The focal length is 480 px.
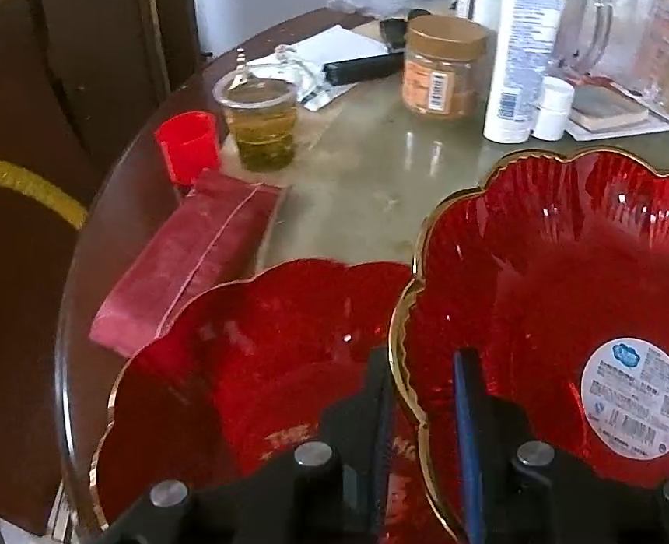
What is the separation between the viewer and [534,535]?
65 mm

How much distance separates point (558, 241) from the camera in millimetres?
158

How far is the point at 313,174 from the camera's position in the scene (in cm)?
39.9

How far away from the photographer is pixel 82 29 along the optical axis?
0.998 m

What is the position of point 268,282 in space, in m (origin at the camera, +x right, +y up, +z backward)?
(-0.033, -0.005, -0.235)

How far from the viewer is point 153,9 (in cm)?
130.3

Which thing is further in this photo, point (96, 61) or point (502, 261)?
point (96, 61)

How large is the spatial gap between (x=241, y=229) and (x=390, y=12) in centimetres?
45.9

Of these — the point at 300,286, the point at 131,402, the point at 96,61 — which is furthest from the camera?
the point at 96,61

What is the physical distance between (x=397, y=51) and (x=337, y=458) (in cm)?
53.4

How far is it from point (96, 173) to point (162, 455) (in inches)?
44.52

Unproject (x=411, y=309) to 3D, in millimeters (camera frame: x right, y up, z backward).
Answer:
(20, -10, -123)

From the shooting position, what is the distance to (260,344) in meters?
0.236

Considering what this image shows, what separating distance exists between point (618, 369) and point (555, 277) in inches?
1.55

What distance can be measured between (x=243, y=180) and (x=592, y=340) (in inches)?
12.42

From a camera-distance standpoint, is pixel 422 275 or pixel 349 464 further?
pixel 422 275

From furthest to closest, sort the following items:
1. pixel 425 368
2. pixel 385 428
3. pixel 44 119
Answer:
pixel 44 119, pixel 425 368, pixel 385 428

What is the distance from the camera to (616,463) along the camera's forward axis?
121mm

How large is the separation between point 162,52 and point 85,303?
1.473 metres

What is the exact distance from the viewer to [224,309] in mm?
230

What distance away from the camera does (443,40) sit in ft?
1.143

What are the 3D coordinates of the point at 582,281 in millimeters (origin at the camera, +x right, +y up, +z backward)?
(87, -4, -154)

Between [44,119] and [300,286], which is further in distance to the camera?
[44,119]
